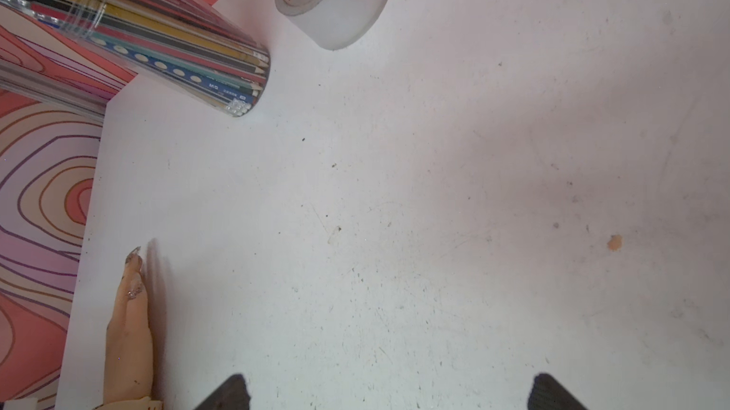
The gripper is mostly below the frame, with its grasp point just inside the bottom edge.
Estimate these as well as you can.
Seen from the wrist camera, the strap at (142, 409) sits off the gripper axis vertically, at 8.6 inches down.
Compared with the jaws, the strap at (142, 409) is off to the left.
The gripper's remaining advance to be level with the strap at (142, 409) is 5.4 inches.
